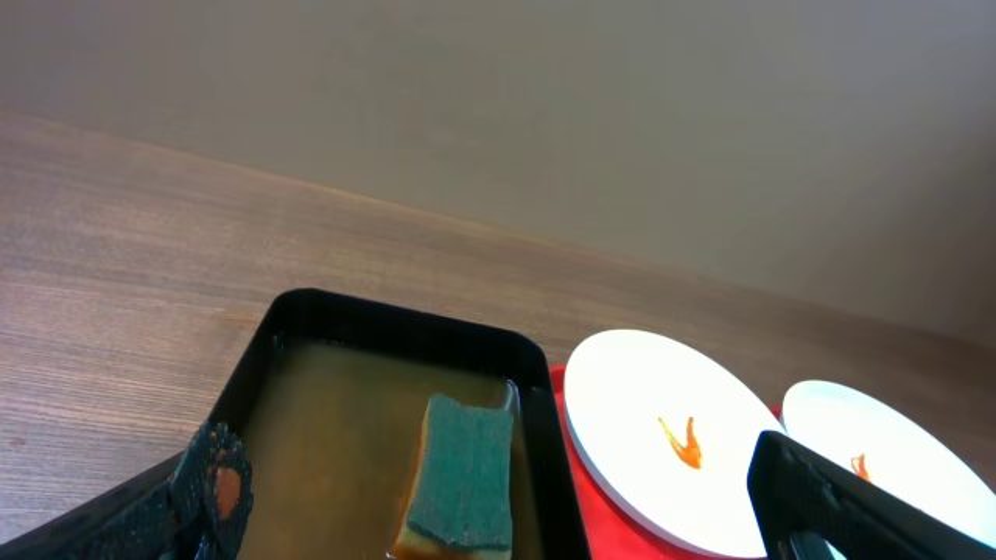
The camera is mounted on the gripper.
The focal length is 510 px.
The axial distance from the jaws to the smeared plate at [641, 380] is twenty-six centimetres.
The vertical component of the sponge's offset from the gripper axis, in the wrist image, is fourteen centimetres down.
Distance from the fingertips to the black tray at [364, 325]: twenty-seven centimetres.
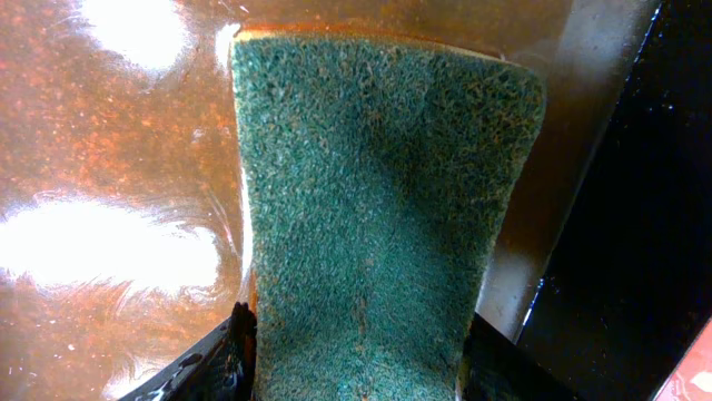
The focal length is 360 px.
The vertical component of the green sponge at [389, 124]'s offset from the gripper axis, in the wrist image, is six centimetres up.
